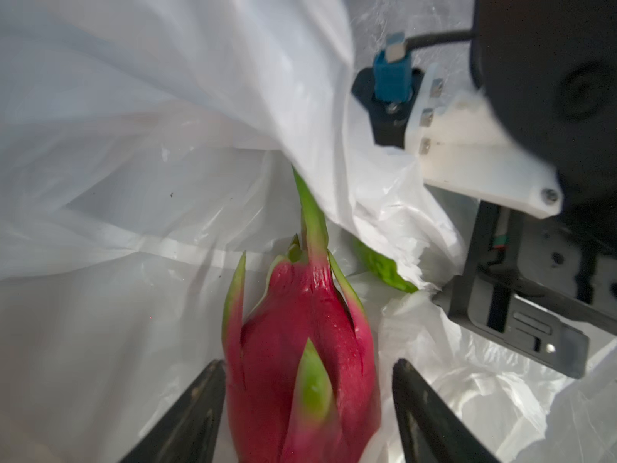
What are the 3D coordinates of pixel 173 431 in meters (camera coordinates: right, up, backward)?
(-0.033, -0.046, -0.064)

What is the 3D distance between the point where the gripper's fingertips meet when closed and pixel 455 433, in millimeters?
47

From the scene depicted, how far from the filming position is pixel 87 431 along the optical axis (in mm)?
174

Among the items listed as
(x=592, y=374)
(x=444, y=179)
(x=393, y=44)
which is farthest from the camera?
(x=592, y=374)

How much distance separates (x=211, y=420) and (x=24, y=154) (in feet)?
0.834

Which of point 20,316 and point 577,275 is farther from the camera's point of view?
point 20,316

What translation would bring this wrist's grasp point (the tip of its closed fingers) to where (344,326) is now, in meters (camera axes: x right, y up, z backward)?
(0.017, 0.009, -0.024)

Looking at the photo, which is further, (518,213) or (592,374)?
(592,374)

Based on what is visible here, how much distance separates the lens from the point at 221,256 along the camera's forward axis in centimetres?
20.1

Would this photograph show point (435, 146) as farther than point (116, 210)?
No

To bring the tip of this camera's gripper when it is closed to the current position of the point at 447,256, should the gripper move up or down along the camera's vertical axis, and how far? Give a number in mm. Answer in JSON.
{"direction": "up", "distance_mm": 38}

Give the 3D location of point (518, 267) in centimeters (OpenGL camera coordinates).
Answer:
(8.2, -1.3, -10.1)

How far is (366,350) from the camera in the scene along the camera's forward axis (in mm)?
120

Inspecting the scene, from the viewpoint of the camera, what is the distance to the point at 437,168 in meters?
0.118

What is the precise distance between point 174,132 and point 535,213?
0.797ft

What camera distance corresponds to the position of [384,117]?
11.4 centimetres

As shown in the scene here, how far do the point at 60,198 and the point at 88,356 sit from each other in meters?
0.112

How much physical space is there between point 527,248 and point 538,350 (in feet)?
0.157

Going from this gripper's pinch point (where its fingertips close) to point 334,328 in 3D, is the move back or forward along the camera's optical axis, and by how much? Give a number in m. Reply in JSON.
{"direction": "forward", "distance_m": 0.022}

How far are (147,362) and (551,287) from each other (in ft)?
0.766

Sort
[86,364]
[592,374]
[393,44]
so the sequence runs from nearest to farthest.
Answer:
[393,44], [86,364], [592,374]

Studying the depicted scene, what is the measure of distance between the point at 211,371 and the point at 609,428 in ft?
1.012

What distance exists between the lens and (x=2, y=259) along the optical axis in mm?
189

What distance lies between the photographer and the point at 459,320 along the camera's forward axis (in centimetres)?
12.0

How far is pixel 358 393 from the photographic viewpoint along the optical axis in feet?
0.368

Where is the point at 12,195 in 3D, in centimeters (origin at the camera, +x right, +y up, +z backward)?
(-22.4, 2.6, -19.7)

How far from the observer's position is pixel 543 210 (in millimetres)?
99
